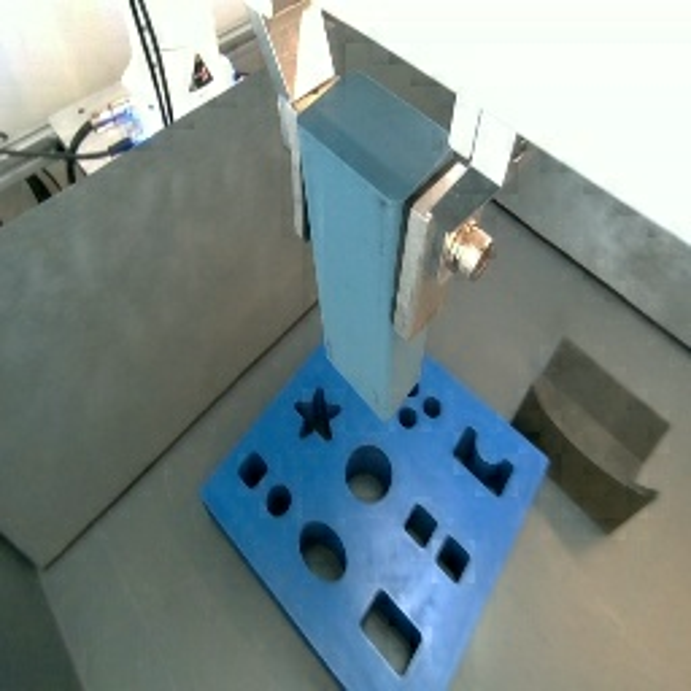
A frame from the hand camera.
### Work out how far point (449, 400) is from the camera's viewpoint. Roughly is fine.
It's roughly 41 centimetres from the lens.

### Work out how far point (79, 354) is from the camera's viewpoint. Roughly is fine.
It's roughly 39 centimetres from the lens.

### Work out how far point (503, 349) is from the camera's viewpoint. Roughly is fine.
It's roughly 51 centimetres from the lens.

### Work out how far point (279, 568) is from the camera's viewpoint. Roughly is fine.
It's roughly 34 centimetres from the lens.

### Work out how far point (25, 527) is from the camera's viewpoint. Roughly is fine.
It's roughly 37 centimetres from the lens.

### Work out how far point (603, 373) is from the camera's viewpoint. Roughly is fine.
It's roughly 45 centimetres from the lens.

### dist point (79, 354) to point (319, 182)? Roughly is fine.
Somewhere around 35 centimetres.

